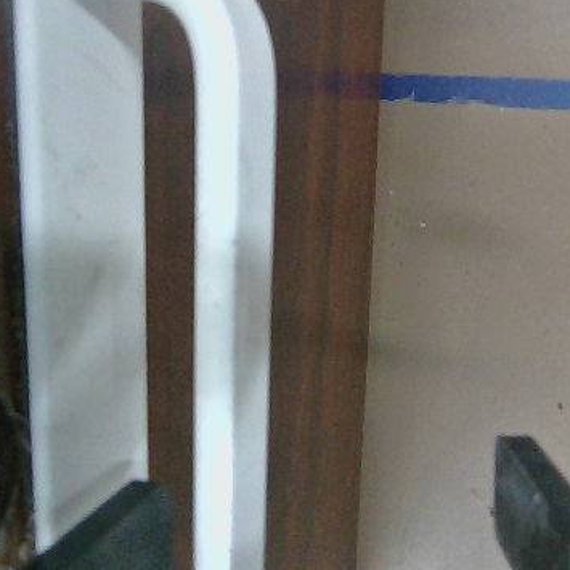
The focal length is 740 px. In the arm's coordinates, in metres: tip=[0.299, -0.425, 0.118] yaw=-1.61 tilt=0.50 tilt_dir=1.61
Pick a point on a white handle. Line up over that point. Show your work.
White handle: at (211, 4)
Going straight down, the gripper lands at: (322, 471)
Offset right in the image ~ 0.004 m
Offset up in the image ~ 0.093 m
Image right, in the arm's axes = (cos(yaw), sin(yaw)) = (cos(-1.61), sin(-1.61)) = (-0.039, -0.999)
Image up, in the arm's axes = (-sin(yaw), cos(yaw)) = (0.999, -0.039)
Move = offset right * image right + offset up * image up = 0.004 * (-0.039, -0.999) + 0.093 * (0.999, -0.039) = (0.093, -0.008) m
New position = tip + move = (0.299, -0.425) + (0.093, -0.008) = (0.392, -0.433) m
Length of the move = sqrt(0.093**2 + (-0.008)**2) = 0.093 m
Lined up already (within 0.02 m)? 0.093 >= 0.02, so no
